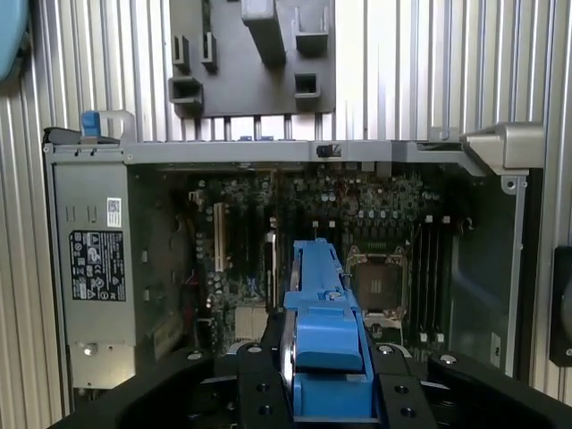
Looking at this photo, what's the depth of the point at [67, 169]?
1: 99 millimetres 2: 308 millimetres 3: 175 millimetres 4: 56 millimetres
2: 308 millimetres
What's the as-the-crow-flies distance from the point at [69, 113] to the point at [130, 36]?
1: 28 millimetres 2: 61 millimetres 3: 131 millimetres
3: 131 millimetres
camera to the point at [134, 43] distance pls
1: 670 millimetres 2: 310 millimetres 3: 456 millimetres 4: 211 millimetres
3: 456 millimetres
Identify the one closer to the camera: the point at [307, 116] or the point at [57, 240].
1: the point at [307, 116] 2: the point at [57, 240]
2: the point at [57, 240]
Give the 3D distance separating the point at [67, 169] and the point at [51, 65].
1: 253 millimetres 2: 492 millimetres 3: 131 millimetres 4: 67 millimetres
1: 253 millimetres
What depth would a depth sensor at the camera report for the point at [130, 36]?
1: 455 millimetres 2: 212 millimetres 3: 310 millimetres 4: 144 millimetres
1: 455 millimetres
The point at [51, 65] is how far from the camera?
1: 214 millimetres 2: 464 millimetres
2: 464 millimetres
